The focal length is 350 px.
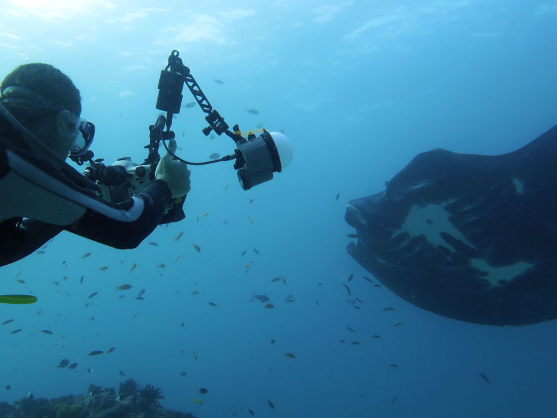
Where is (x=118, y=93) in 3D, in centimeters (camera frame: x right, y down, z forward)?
(-1559, -1125, 3159)

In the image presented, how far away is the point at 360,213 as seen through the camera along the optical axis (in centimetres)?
1119

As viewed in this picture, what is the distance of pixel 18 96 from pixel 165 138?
1.13m

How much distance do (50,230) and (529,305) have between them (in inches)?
525

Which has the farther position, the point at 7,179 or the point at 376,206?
the point at 376,206

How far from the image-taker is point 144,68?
27.7 meters

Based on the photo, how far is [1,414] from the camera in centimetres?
1477

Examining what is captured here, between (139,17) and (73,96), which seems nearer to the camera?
(73,96)

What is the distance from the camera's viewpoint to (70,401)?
47.0 feet

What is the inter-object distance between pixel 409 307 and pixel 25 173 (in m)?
62.0

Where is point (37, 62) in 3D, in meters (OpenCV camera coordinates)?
(-1.77, -1.08, 2.32)

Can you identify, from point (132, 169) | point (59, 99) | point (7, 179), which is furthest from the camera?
point (132, 169)

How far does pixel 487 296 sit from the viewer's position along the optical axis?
11.6 metres

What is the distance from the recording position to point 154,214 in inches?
101

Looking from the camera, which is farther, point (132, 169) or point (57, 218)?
point (132, 169)

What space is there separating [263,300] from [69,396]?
1118 cm

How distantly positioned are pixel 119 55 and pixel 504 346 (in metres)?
55.6

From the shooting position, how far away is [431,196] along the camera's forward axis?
33.8 feet

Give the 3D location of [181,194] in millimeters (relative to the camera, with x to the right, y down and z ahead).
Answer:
(-875, -132, 2987)

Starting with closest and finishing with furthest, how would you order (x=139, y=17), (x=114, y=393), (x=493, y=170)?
(x=493, y=170)
(x=114, y=393)
(x=139, y=17)

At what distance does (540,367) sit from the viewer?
40.0m

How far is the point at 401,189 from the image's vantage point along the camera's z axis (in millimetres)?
10610

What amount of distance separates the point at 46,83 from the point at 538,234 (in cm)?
1151
